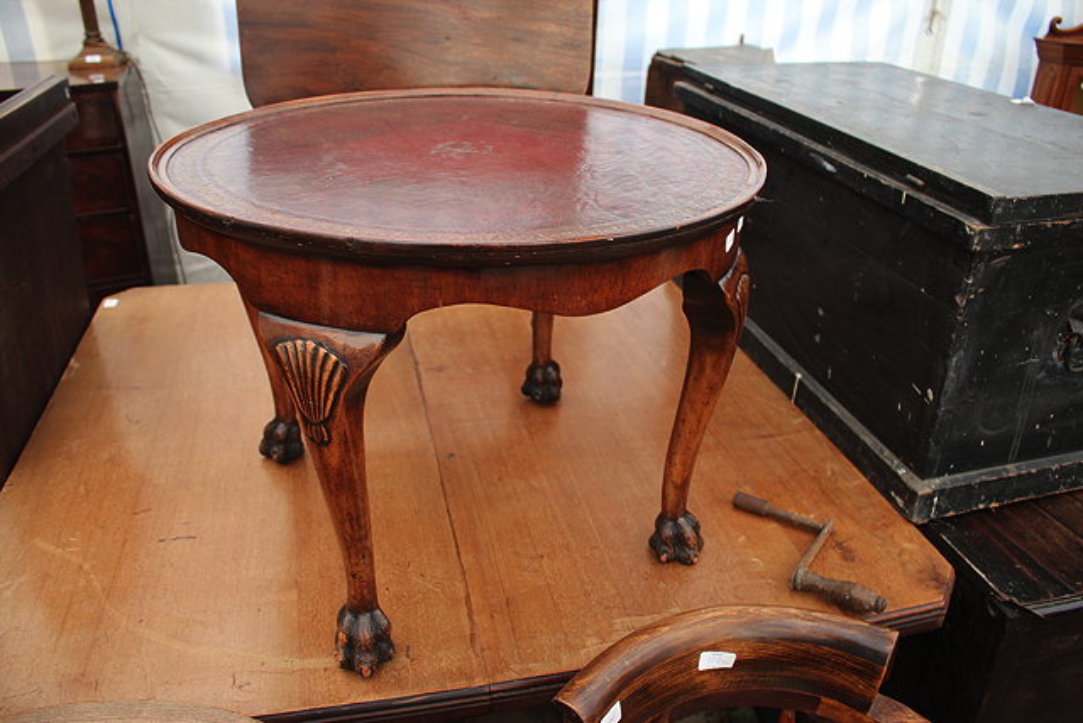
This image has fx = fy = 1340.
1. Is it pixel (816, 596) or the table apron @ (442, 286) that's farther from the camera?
Pixel (816, 596).
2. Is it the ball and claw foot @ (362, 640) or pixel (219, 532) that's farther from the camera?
Pixel (219, 532).
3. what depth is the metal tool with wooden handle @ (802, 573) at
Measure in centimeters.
144 centimeters.
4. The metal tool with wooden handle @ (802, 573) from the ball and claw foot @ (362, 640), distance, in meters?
0.48 meters.
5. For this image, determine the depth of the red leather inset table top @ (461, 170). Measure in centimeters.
134 centimeters.
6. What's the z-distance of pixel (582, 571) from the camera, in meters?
1.46 meters.
